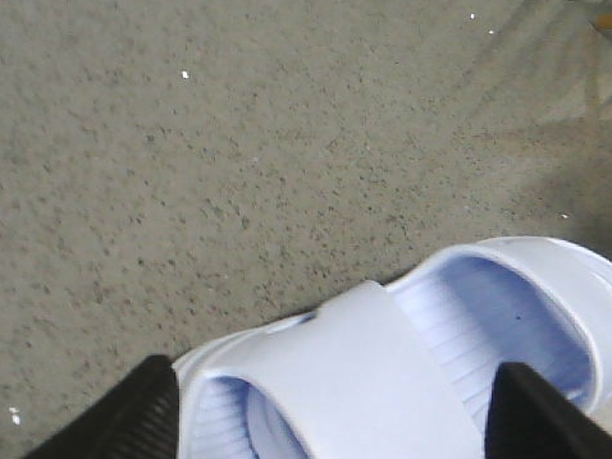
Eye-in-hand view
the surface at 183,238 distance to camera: 0.31 m
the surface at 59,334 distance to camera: 0.26 m
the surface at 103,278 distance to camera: 0.28 m
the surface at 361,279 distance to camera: 0.36 m
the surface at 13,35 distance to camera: 0.34 m
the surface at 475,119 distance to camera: 0.54 m
